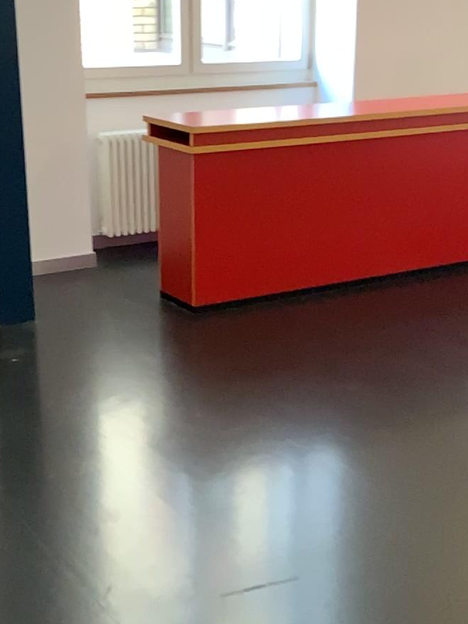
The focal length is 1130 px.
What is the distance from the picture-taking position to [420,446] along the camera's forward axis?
386 centimetres

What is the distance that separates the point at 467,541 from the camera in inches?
126

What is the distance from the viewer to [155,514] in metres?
3.37

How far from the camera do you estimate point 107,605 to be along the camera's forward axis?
2889 mm

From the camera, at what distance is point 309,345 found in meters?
4.88

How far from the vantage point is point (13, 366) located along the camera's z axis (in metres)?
4.58

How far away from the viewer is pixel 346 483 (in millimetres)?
3585

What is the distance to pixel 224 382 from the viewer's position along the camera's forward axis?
445 cm

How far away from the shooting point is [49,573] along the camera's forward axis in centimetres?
304
